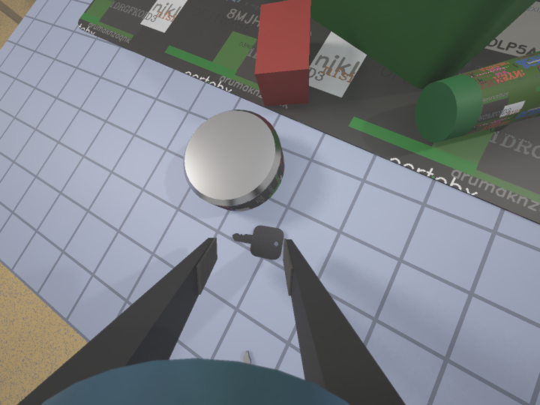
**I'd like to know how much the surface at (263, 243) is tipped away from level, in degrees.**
about 0 deg

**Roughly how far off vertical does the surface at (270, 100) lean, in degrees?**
about 0 deg

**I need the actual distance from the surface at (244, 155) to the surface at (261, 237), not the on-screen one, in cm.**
about 7.1 cm

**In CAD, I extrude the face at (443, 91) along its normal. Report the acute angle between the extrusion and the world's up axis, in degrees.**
about 90 deg

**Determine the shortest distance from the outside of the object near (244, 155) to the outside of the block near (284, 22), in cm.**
about 2.7 cm

